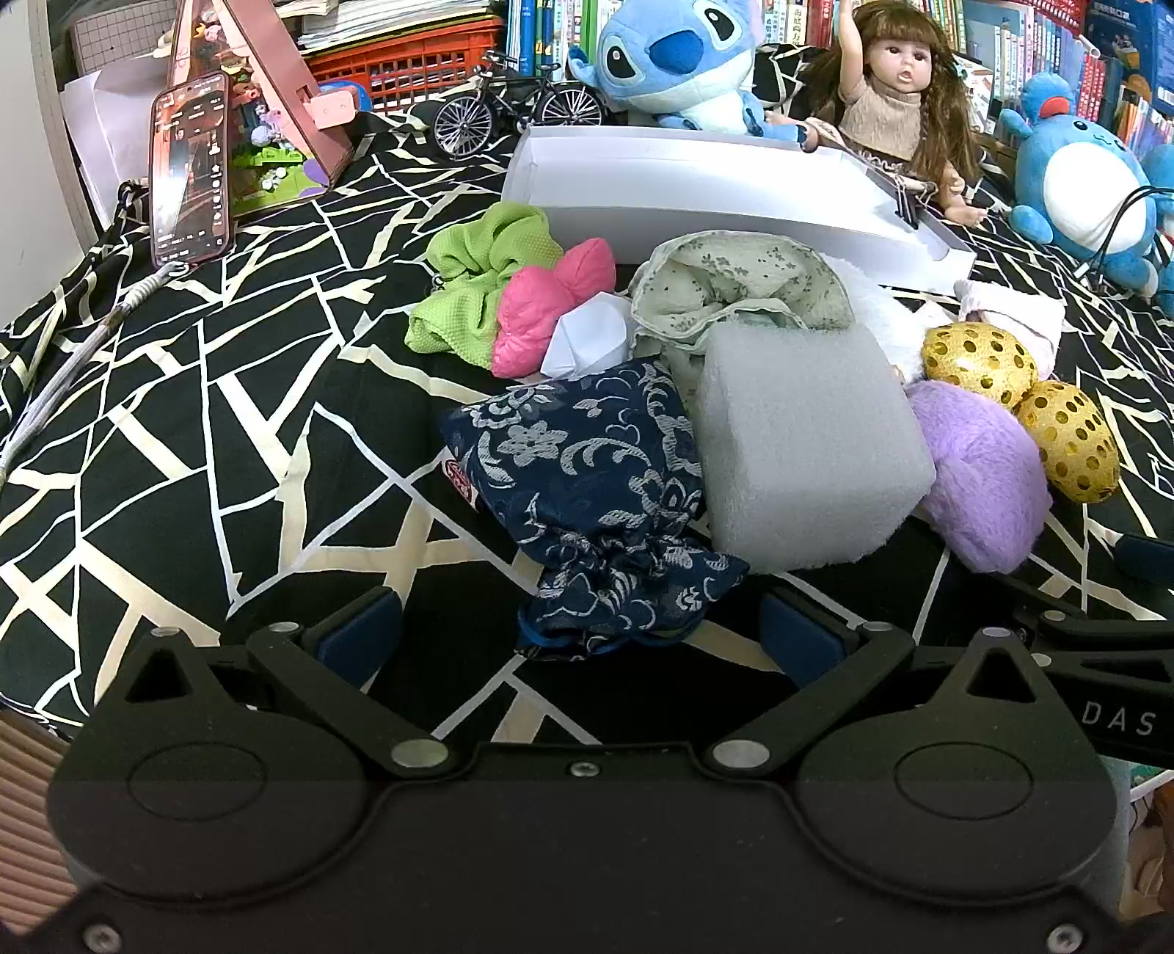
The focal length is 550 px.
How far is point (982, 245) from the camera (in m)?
0.38
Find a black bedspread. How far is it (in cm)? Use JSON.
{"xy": [221, 456], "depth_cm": 18.8}
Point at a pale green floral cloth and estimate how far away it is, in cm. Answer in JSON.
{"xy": [734, 287], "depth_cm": 17.2}
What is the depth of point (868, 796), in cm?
4.7
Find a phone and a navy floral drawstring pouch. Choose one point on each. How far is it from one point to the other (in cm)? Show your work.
Phone: at (189, 171), depth ≈ 30.5 cm
Navy floral drawstring pouch: at (588, 500), depth ≈ 14.1 cm
Difference across the image ≈ 39.8 cm
Depth difference = 30.5 - 14.1 = 16.4 cm
Distance = √(difference across the image² + depth difference²) = √(39.8² + 16.4²) = 43.0 cm
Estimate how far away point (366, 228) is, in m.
0.33
